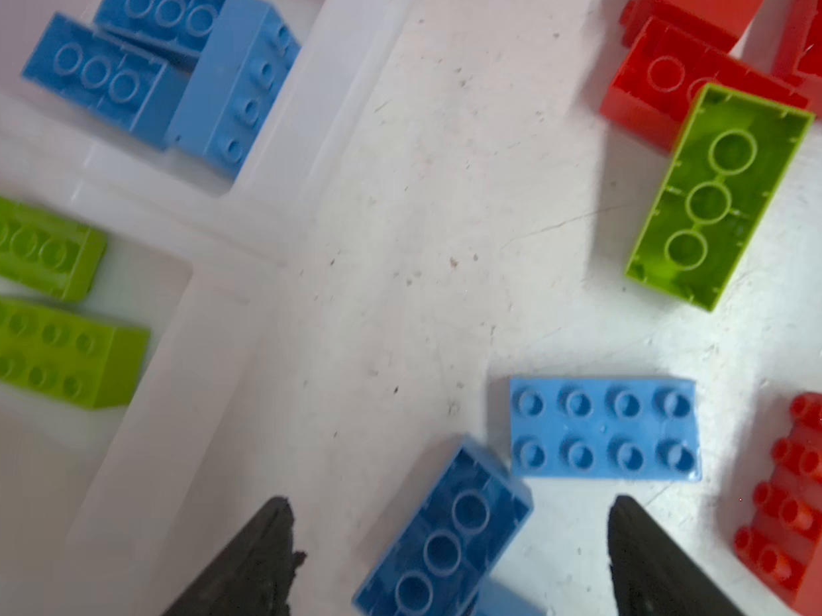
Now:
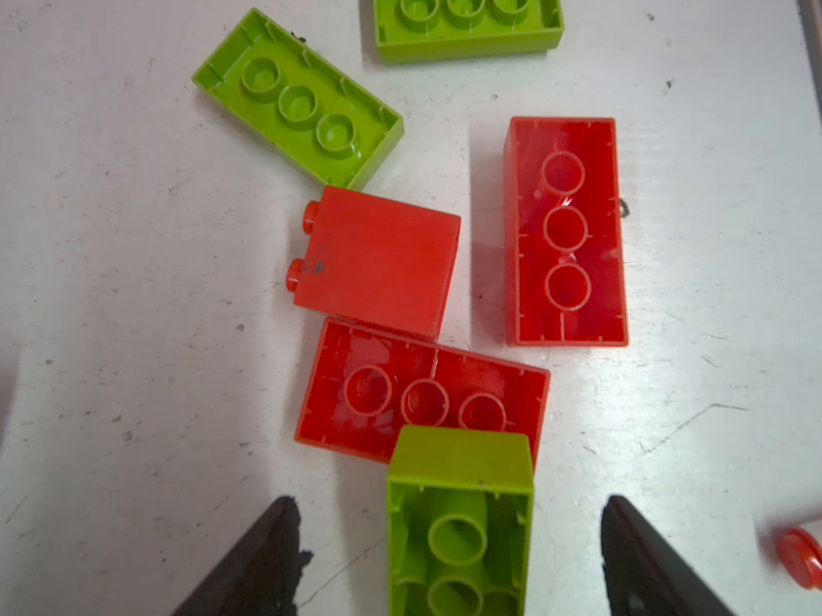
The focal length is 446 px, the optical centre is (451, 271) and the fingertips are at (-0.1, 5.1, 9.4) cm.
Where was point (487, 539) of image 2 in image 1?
[757, 149]
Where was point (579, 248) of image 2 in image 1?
out of view
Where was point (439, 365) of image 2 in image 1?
[718, 78]
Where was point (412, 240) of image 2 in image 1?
out of view
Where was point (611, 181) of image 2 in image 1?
out of view
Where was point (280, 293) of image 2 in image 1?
[593, 17]
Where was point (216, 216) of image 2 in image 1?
out of view
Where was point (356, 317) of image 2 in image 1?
[681, 9]
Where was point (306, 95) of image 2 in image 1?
out of view
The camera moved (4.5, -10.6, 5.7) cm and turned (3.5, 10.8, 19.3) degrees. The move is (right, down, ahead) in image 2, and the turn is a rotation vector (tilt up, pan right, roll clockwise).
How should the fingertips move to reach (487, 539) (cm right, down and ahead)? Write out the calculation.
Same point in image 1: (757, 149)
Lens distortion: small
Corrected for the turn = (757, 149) rotated by (-3.5, -10.8, -19.3) degrees = (598, 117)
Parallax in y = 117 - 539 = -422 px
Pixels from centre = 117 - 271 = -154 px
Depth = (focal length · move down - pixels from centre · move ahead) / parallax = (446 · (-10.6) - (-154) · 5.7) / (-422) = (-4727.6 - (-877.8)) / (-422) = -3849.8 / (-422) = 9.1 cm
Right of the camera ≈ 0.7 cm
Down from the camera ≈ 5.1 cm
From the fingertips = (right, down, depth) - fingertips = (0.7, 5.1, 9.1) - (-0.1, 5.1, 9.4) = (0.8, 0.0, -0.3) cm
Between the fingers? yes
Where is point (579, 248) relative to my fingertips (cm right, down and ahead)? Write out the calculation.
Same point in image 1: out of view, so can't triangulate
Estimated depth ≈ 13.2 cm
Right of the camera = (x - centre x) · depth / focal length = (579 - 451) · 13.2 / 446 = 3.8 cm
Down from the camera = (y - centre y) · depth / focal length = (248 - 271) · 13.2 / 446 = -0.7 cm
From the fingertips = (right, down, depth) - fingertips = (3.8, -0.7, 13.2) - (-0.1, 5.1, 9.4) = (3.9, -5.8, 3.8) cm
Between the fingers? no
